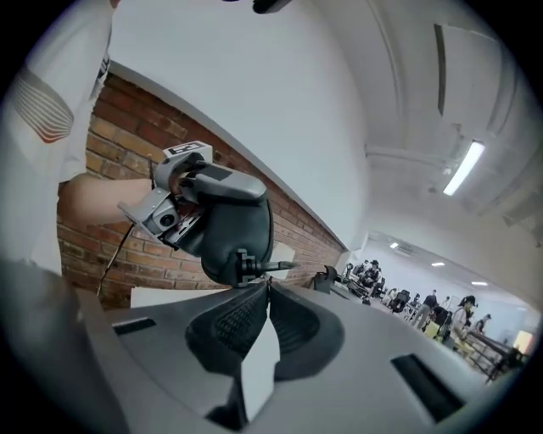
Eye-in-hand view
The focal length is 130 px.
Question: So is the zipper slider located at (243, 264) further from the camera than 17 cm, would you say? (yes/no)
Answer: No.

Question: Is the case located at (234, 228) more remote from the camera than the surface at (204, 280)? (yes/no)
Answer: No.

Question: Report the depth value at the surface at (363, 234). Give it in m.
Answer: 2.509 m.

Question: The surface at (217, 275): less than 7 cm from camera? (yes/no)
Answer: No.

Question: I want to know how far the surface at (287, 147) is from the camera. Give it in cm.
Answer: 55.1 cm.

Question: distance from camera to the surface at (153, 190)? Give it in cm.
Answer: 12.1 cm.

